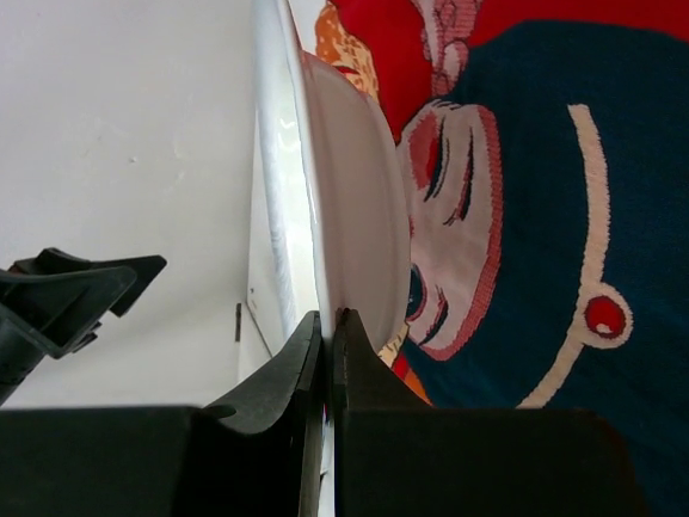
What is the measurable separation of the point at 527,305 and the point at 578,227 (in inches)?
2.02

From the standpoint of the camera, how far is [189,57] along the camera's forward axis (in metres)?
0.650

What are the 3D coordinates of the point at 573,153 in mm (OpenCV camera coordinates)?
(106, -48, 215)

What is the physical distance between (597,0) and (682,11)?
3.9 centimetres

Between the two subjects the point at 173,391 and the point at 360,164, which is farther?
the point at 173,391

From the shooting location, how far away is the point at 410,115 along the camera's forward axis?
33.3 centimetres

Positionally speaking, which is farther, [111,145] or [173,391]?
[173,391]

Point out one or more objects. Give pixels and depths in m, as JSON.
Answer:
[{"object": "placemat", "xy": [564, 266], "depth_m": 0.224}, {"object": "plate", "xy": [355, 209], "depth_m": 0.153}]

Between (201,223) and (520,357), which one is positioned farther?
(201,223)

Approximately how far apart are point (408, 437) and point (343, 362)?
2.64 inches

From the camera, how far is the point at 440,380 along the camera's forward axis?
1.056 ft

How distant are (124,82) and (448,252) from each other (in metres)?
0.544

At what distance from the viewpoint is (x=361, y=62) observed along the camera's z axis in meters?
0.381

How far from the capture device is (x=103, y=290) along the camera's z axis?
15.24 inches

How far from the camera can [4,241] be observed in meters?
0.675

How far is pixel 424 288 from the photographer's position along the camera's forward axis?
1.093 ft

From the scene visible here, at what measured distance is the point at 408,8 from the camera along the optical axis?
1.047ft

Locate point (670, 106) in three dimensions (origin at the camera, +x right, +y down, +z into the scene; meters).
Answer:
(0.123, -0.057, 0.175)
